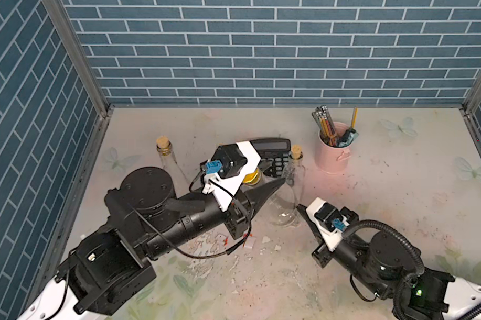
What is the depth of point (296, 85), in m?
1.209
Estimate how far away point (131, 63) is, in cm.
113.9
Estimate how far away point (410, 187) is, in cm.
105.2
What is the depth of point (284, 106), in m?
1.273
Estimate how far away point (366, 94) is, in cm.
124.2
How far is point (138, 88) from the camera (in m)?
1.224
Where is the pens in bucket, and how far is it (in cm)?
(321, 114), 97.0 cm
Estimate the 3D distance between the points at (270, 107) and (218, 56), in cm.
25.1
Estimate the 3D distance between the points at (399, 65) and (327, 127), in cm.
34.7
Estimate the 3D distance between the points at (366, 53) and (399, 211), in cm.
45.6
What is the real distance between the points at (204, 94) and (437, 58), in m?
0.718
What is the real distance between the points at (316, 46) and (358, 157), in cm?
34.2
